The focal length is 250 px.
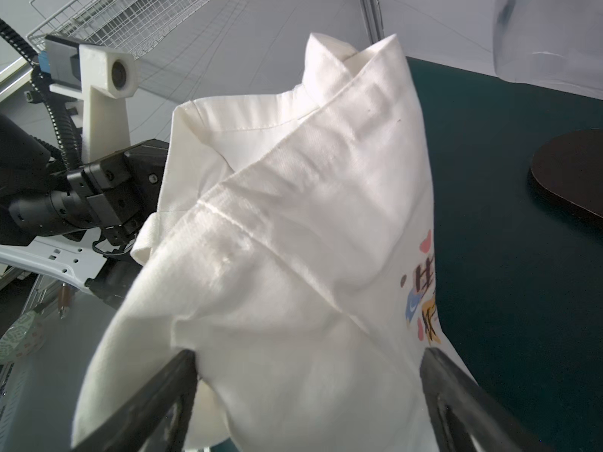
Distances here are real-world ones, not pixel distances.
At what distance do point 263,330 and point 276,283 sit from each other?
18mm

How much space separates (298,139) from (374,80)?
5.1 cm

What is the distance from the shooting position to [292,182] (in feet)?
0.35

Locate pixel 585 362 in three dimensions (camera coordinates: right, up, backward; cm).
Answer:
(27.0, -12.1, -24.4)

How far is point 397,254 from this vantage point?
0.14m

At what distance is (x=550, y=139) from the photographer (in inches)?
15.56

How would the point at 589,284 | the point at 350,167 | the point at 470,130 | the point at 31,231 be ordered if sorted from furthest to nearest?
the point at 470,130 → the point at 589,284 → the point at 31,231 → the point at 350,167

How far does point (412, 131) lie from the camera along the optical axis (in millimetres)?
132

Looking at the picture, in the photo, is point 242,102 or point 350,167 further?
point 242,102

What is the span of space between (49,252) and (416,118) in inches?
20.68

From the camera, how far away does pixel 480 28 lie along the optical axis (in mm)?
508

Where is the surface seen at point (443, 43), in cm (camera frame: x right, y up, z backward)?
(33.5, 40.2, -59.6)

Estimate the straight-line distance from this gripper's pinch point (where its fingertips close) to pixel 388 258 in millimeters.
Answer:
63

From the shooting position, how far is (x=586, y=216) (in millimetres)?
307

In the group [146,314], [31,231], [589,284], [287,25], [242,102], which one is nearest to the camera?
[146,314]

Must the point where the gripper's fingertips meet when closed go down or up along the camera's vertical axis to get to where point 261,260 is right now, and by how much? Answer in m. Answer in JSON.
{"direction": "up", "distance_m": 0.038}

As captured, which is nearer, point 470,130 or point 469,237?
point 469,237

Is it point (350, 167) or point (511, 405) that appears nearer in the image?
point (350, 167)

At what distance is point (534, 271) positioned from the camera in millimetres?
303

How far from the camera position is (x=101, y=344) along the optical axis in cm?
8.3

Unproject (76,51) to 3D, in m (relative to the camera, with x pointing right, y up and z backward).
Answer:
(-0.165, 0.119, -0.183)

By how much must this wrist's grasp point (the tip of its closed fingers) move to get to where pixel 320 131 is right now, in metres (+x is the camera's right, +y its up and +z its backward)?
(0.004, 0.090, -0.019)

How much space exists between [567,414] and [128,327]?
0.35 metres

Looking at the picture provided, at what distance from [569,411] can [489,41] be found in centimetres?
58.8

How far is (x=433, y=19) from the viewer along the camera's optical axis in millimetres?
586

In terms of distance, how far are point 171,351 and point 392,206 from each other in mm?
111

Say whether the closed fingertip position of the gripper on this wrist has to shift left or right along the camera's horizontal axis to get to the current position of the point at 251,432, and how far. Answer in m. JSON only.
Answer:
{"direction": "left", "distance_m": 0.023}
